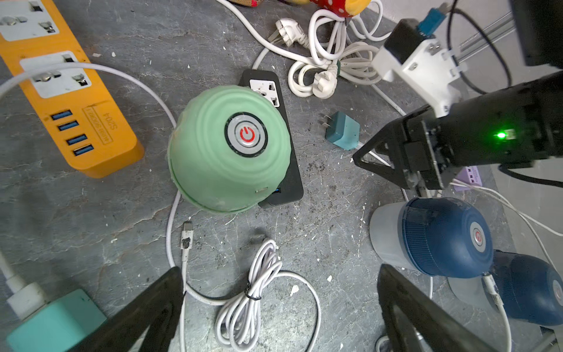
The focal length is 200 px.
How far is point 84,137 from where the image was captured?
16.3 cm

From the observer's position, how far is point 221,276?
20.5 cm

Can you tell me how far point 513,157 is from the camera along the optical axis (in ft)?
0.490

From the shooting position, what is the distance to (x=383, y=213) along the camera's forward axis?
0.907ft

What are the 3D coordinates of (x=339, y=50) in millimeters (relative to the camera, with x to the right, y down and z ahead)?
(91, -172, 307)

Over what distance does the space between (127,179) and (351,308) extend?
0.298 metres

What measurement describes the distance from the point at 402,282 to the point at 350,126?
0.248 metres

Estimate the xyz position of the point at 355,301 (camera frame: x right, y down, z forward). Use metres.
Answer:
(0.099, 0.166, 0.263)

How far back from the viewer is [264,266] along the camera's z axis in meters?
0.200

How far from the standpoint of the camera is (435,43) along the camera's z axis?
0.181 meters

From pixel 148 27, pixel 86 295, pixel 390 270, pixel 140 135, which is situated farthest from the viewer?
pixel 148 27

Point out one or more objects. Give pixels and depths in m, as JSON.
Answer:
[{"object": "mint green grinder", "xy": [228, 158], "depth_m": 0.121}, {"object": "dark blue grinder", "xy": [442, 240], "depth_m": 0.212}, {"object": "orange power strip", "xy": [100, 133], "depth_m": 0.166}]

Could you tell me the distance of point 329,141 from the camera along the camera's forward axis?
30.9 centimetres

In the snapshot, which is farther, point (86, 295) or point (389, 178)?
point (389, 178)

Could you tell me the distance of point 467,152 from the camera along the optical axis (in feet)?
0.562

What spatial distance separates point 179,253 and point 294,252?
0.128 metres

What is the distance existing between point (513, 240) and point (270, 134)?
701 millimetres

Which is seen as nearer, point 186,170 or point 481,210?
point 186,170
